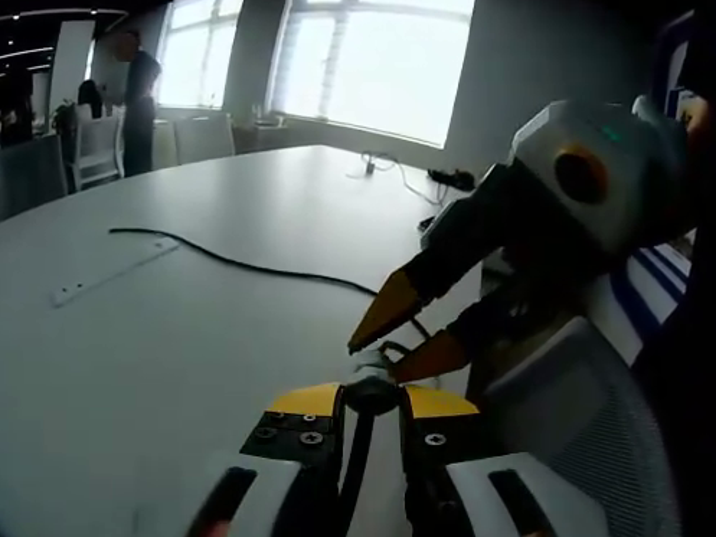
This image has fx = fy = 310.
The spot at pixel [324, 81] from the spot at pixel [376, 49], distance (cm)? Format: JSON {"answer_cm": 56.1}
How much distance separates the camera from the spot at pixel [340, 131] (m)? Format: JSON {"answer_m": 2.415}
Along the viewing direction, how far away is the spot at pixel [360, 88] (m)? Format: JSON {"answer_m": 2.257}
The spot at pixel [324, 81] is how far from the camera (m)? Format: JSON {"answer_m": 2.354}
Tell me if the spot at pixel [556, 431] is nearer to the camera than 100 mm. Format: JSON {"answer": false}
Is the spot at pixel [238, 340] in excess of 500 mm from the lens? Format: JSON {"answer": false}
